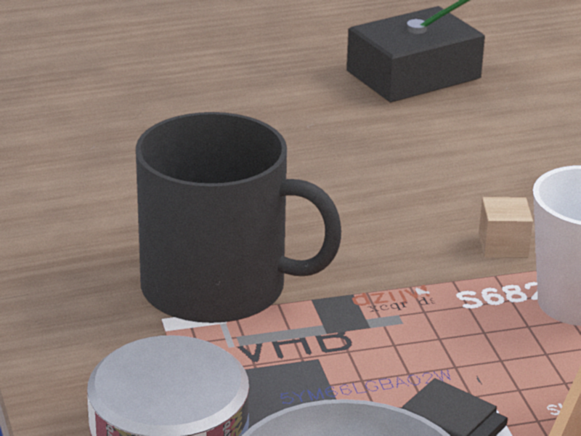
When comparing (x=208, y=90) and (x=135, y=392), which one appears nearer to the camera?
(x=135, y=392)

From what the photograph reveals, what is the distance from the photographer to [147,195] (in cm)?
89.7

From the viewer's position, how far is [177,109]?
1.15m

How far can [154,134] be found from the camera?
0.93 meters

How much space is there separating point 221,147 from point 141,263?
3.46 inches

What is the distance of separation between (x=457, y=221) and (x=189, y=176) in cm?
18.7

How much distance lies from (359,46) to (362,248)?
0.769 ft

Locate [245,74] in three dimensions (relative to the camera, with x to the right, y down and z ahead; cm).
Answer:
(-3.5, -11.1, 120.4)

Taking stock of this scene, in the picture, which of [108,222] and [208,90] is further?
[208,90]

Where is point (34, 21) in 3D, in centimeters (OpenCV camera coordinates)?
(-21.1, -16.2, 127.8)

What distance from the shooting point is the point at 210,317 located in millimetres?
919

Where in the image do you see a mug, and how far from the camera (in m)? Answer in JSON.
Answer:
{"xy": [219, 225], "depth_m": 0.886}

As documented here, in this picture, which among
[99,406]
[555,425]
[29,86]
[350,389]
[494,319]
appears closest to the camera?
[555,425]

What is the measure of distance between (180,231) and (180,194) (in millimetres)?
25

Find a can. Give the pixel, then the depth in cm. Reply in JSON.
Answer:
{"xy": [168, 390], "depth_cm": 81.0}

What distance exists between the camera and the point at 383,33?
46.25 inches

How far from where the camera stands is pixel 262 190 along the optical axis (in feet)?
2.91

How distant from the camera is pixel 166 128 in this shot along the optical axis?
0.94m

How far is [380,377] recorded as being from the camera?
880mm
